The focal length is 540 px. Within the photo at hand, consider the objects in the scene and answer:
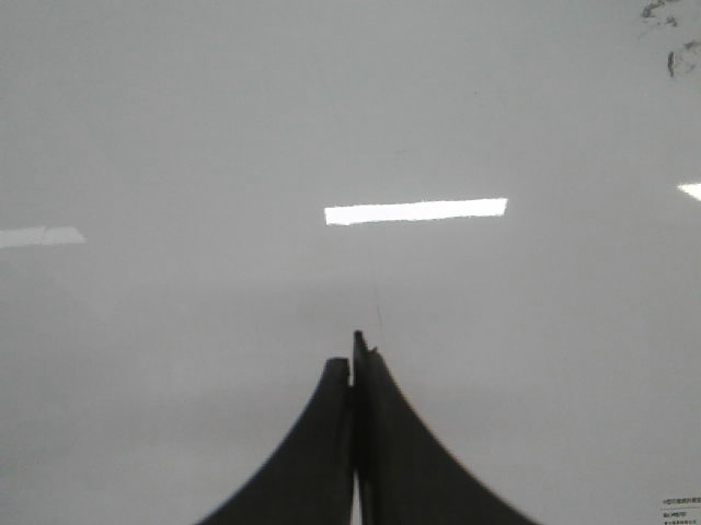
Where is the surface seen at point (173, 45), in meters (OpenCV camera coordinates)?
(-0.102, -0.121, 0.320)

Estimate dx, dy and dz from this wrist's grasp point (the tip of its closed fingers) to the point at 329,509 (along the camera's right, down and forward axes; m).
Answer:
(-0.005, -0.001, -0.052)

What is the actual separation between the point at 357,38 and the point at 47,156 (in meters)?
0.197

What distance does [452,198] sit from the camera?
31.3 cm

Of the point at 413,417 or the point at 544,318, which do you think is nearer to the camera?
the point at 413,417

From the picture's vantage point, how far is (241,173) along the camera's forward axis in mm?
319

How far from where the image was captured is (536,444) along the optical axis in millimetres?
314

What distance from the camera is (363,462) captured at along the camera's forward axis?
0.301 ft

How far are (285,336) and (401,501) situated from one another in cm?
25.8

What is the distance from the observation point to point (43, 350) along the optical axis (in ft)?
1.077

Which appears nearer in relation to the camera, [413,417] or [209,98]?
[413,417]

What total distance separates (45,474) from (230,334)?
143 mm

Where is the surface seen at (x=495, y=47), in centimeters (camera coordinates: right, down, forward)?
(8.6, -11.7, 31.3)

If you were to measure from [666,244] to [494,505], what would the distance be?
29.6cm

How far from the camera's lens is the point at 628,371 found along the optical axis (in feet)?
1.015

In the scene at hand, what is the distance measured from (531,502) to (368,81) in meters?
0.263

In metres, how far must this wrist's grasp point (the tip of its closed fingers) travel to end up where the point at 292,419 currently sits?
0.218

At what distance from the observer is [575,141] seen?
31.1cm

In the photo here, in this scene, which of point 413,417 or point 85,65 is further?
point 85,65

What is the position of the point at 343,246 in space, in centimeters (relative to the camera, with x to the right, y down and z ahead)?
(-0.2, -0.2, 31.6)

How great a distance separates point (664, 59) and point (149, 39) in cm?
29.8

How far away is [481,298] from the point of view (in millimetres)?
313

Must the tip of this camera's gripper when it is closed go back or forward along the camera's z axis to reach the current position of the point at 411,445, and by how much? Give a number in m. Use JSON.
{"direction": "back", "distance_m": 0.038}

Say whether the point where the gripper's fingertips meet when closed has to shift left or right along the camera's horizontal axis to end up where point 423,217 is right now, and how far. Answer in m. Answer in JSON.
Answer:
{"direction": "right", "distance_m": 0.041}

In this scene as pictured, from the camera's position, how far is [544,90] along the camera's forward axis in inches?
12.28
